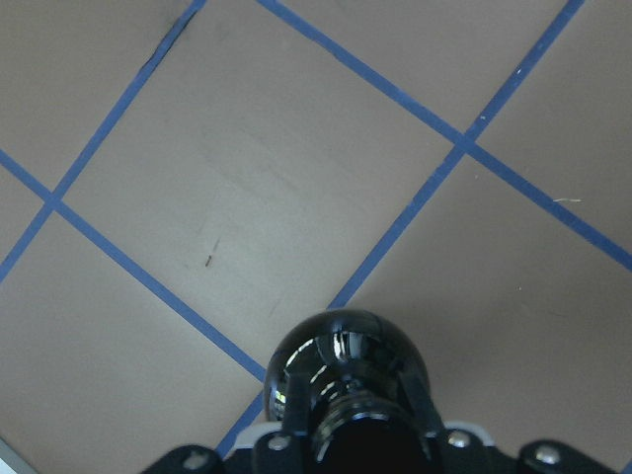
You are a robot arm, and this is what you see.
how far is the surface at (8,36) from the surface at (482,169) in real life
Around 415 millimeters, point to point.
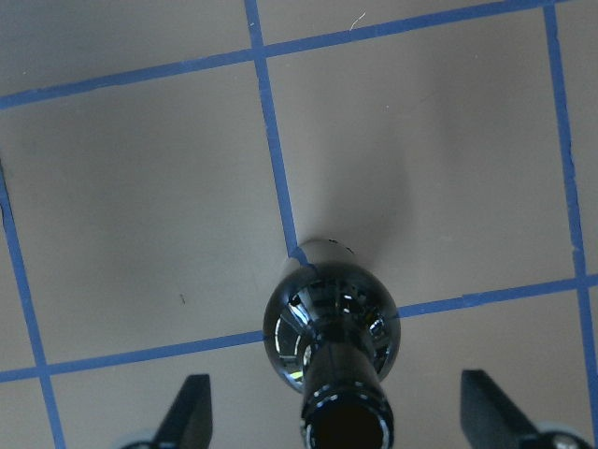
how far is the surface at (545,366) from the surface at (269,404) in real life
Around 247 millimeters, point to point.
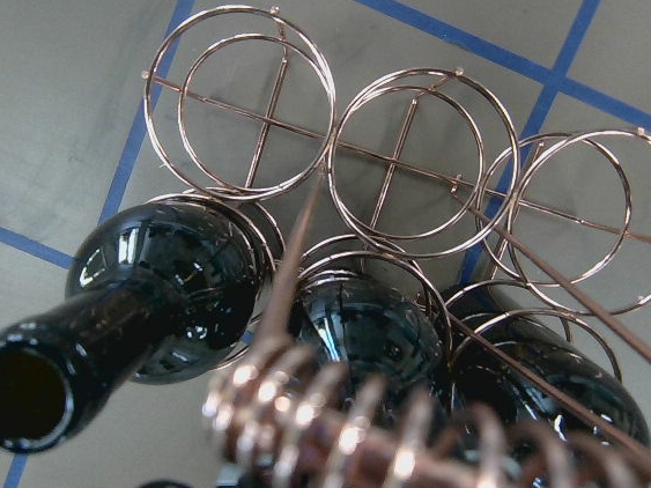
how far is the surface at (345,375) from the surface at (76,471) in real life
Around 330 millimeters, point to point.
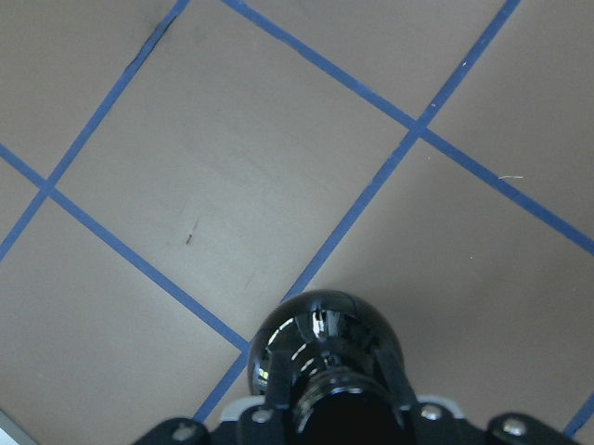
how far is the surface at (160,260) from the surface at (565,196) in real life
Around 347 millimeters, point to point.
